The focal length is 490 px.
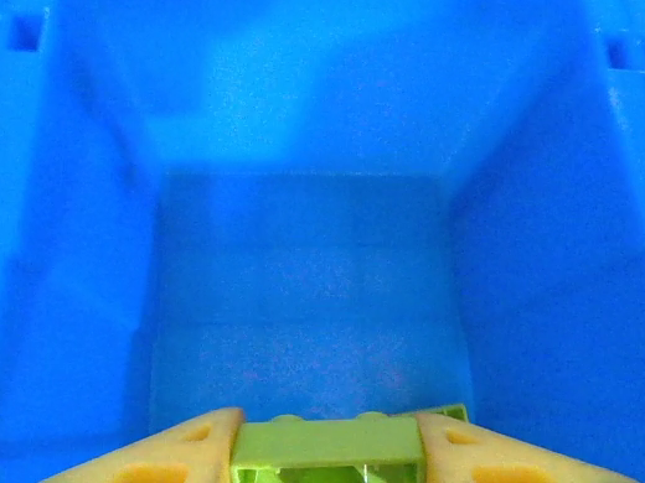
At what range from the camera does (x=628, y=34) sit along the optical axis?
126 mm

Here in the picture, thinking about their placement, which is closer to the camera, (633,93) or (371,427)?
(371,427)

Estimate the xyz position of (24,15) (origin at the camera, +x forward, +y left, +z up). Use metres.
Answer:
(0.113, 0.069, 0.052)

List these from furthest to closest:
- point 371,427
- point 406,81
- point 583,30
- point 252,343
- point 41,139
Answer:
point 252,343, point 406,81, point 583,30, point 41,139, point 371,427

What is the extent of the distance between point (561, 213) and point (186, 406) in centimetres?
14.9

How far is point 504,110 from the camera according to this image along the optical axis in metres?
0.170

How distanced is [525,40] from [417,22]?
0.034m

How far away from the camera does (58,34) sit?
11.5cm

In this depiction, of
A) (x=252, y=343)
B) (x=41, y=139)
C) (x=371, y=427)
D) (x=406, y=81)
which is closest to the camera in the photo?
(x=371, y=427)

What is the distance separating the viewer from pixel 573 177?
0.133 m

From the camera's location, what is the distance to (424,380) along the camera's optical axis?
197 millimetres

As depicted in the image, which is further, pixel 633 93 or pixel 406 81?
pixel 406 81

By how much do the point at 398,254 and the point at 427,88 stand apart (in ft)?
0.244

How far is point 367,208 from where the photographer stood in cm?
22.0

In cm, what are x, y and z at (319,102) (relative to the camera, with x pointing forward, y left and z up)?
(17.4, 0.1, 4.9)

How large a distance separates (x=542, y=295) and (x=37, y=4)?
0.512ft

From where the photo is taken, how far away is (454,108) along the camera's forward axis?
0.588 ft

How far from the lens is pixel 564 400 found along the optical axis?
137 millimetres

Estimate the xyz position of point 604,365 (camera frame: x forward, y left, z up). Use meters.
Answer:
(0.121, -0.071, -0.032)

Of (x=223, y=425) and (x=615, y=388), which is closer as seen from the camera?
(x=223, y=425)

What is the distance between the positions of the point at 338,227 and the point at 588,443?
126 millimetres

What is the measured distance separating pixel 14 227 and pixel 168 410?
11.3 cm

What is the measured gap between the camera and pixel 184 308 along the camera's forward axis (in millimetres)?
199
